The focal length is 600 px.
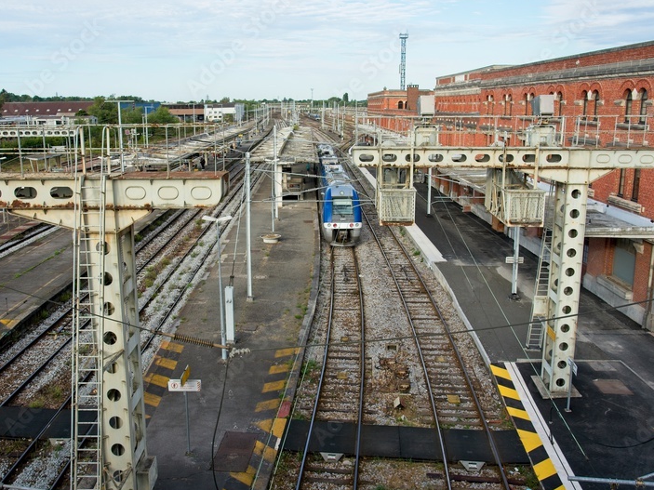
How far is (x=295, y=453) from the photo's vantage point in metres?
12.6

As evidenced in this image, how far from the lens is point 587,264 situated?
23511 millimetres

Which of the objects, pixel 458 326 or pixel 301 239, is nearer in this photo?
pixel 458 326

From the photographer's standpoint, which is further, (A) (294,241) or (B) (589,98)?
(A) (294,241)

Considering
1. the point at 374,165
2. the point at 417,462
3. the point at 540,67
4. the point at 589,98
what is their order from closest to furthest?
the point at 417,462 → the point at 374,165 → the point at 589,98 → the point at 540,67

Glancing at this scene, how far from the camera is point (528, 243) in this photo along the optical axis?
29.1 metres

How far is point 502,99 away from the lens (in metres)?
35.9

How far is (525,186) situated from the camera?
15.1m

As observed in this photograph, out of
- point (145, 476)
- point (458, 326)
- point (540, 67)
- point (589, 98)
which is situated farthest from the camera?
point (540, 67)

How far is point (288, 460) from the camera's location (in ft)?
40.4

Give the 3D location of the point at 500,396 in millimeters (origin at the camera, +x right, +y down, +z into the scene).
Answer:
(4191, 3661, 14944)

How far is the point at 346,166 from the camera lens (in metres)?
57.2

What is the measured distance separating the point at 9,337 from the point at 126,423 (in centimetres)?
989

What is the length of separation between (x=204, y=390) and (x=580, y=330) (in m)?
11.8

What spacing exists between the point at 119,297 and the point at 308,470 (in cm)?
543

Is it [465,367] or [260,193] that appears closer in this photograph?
[465,367]

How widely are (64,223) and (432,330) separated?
12.9m

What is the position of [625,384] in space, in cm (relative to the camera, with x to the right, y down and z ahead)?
(750, 350, 1571)

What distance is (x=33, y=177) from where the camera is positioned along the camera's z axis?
8.69 meters

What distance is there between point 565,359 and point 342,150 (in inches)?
1401

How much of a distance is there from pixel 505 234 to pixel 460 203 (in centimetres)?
623

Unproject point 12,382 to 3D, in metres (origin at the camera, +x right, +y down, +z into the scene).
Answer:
(-7.96, 3.48, 14.96)

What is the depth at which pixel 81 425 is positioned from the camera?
45.1ft
